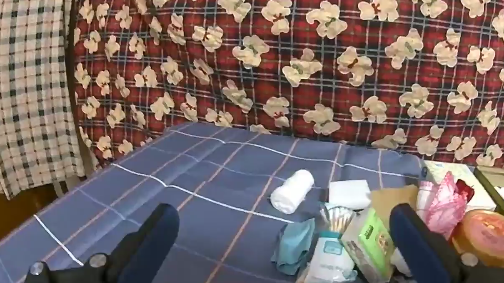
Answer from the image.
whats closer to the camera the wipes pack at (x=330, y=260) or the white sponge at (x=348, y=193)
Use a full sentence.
Between the wipes pack at (x=330, y=260) and the white sponge at (x=348, y=193), the one closer to the camera is the wipes pack.

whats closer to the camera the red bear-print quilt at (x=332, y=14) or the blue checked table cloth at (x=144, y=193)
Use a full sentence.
Between the red bear-print quilt at (x=332, y=14) and the blue checked table cloth at (x=144, y=193), the one closer to the camera is the blue checked table cloth.

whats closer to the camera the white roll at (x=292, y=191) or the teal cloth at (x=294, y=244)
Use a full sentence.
Between the white roll at (x=292, y=191) and the teal cloth at (x=294, y=244), the one closer to the camera is the teal cloth.

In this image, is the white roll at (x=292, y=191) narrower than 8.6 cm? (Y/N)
Y

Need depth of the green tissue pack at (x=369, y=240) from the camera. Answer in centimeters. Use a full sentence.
The range from the camera to the green tissue pack at (x=369, y=240) is 20.7 cm.

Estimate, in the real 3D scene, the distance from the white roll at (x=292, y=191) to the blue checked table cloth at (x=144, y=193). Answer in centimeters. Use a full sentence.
The real-world distance between the white roll at (x=292, y=191) and the blue checked table cloth at (x=144, y=193) is approximately 21.1 cm.

